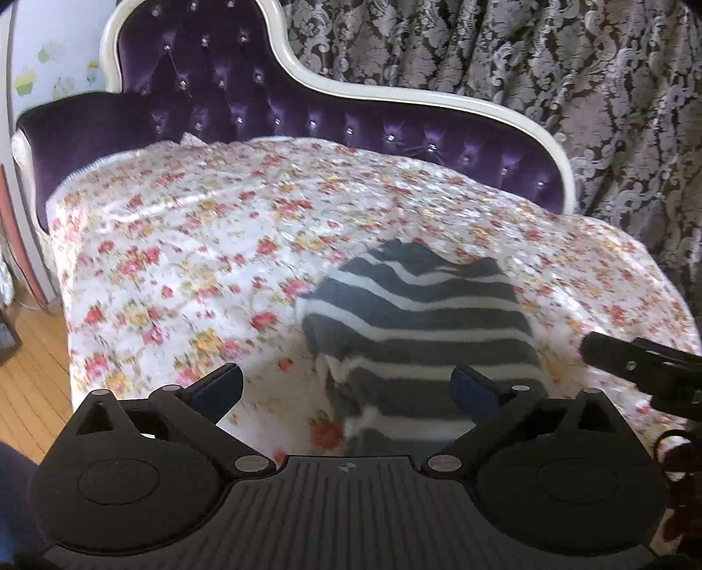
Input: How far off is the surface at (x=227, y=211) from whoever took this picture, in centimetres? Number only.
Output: 38.3
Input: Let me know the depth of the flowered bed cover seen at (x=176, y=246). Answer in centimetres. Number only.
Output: 33.3
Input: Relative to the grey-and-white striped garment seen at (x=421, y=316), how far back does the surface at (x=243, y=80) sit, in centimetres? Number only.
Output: 40.2
